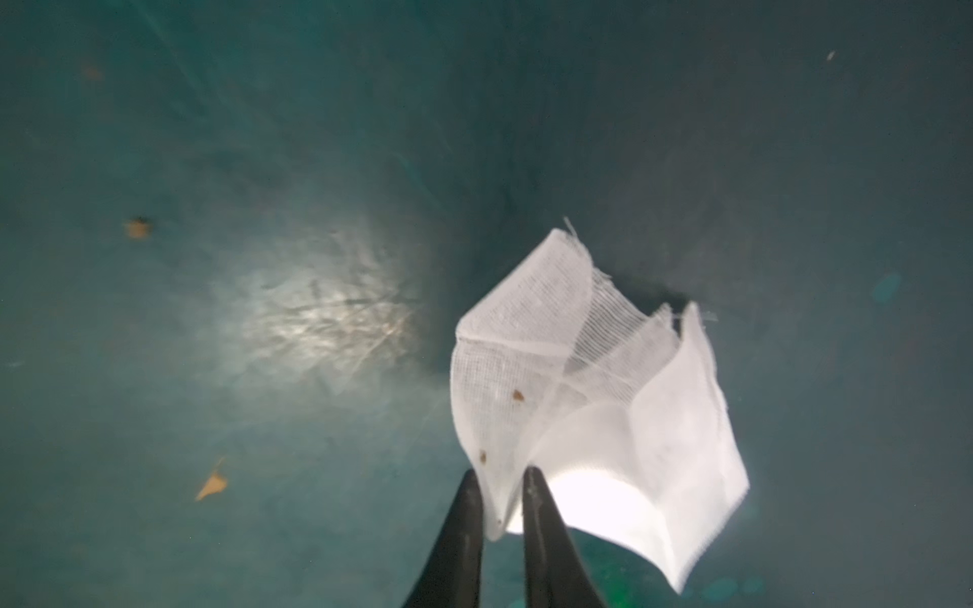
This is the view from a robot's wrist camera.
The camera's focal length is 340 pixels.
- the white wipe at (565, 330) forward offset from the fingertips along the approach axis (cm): 2.8
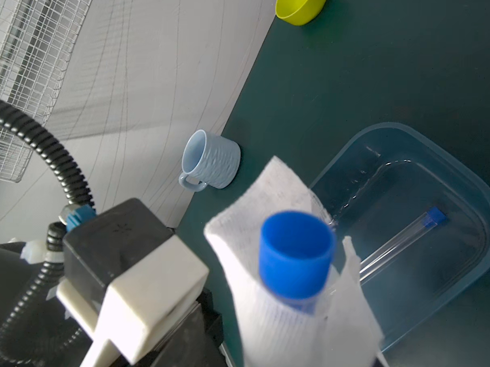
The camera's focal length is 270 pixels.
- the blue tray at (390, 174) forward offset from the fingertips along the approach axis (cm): 23.1
